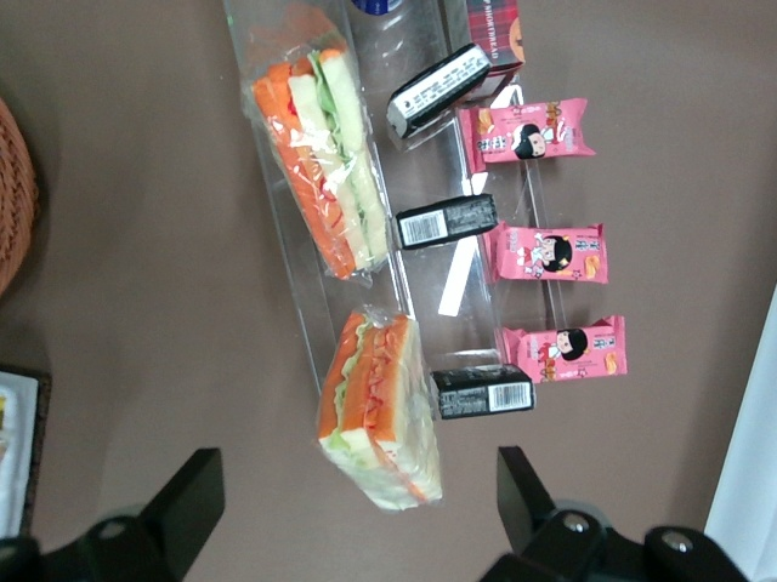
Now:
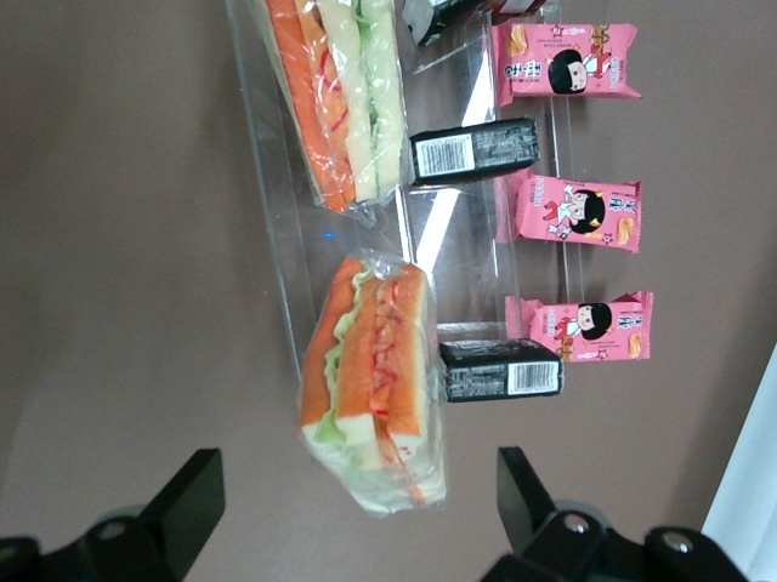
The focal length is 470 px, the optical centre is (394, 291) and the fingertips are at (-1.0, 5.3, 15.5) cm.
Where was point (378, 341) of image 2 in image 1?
[372, 376]
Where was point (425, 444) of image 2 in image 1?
[404, 448]
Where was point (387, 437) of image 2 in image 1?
[376, 443]
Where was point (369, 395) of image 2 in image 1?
[363, 416]
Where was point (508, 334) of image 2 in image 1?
[499, 359]
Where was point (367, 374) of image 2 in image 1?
[363, 400]
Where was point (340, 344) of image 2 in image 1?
[346, 380]
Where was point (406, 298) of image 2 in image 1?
[393, 343]
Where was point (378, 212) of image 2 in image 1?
[373, 276]
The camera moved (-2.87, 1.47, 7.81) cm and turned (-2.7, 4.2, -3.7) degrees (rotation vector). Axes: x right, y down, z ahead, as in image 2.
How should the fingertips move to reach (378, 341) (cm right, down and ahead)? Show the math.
Same point in image 1: (372, 376)
Lens distortion: small
With the camera's turn undone = (372, 376) rotated by (2.7, -4.2, 3.7) degrees = (333, 351)
Shift in x = 333 - 378 = -45 px
Pixels from centre = 333 - 394 = -61 px
Depth = (focal length * move right - pixels from centre * move ahead) / shift = (470 * (-2.87) - (-61) * 7.81) / (-45) = (-1348.9 - (-476.41)) / (-45) = -872.49 / (-45) = 19.4 cm
Right of the camera = (x - centre x) * depth / focal length = (378 - 394) * 19.4 / 470 = -0.7 cm
Down from the camera = (y - centre y) * depth / focal length = (341 - 291) * 19.4 / 470 = 2.1 cm
From the fingertips = (right, down, depth) - fingertips = (-0.7, 2.1, 19.4) - (-1.0, 5.3, 15.5) = (0.3, -3.2, 3.9) cm
Between the fingers? no
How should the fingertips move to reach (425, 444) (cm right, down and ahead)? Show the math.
Same point in image 1: (404, 448)
Lens distortion: small
With the camera's turn undone = (404, 448) rotated by (2.7, -4.2, 3.7) degrees = (360, 423)
Shift in x = 360 - 425 = -65 px
Pixels from centre = 360 - 394 = -34 px
Depth = (focal length * move right - pixels from centre * move ahead) / shift = (470 * (-2.87) - (-34) * 7.81) / (-65) = (-1348.9 - (-265.54)) / (-65) = -1083.36 / (-65) = 16.7 cm
Right of the camera = (x - centre x) * depth / focal length = (425 - 394) * 16.7 / 470 = 1.1 cm
Down from the camera = (y - centre y) * depth / focal length = (444 - 291) * 16.7 / 470 = 5.4 cm
From the fingertips = (right, down, depth) - fingertips = (1.1, 5.4, 16.7) - (-1.0, 5.3, 15.5) = (2.1, 0.1, 1.2) cm
Between the fingers? maybe
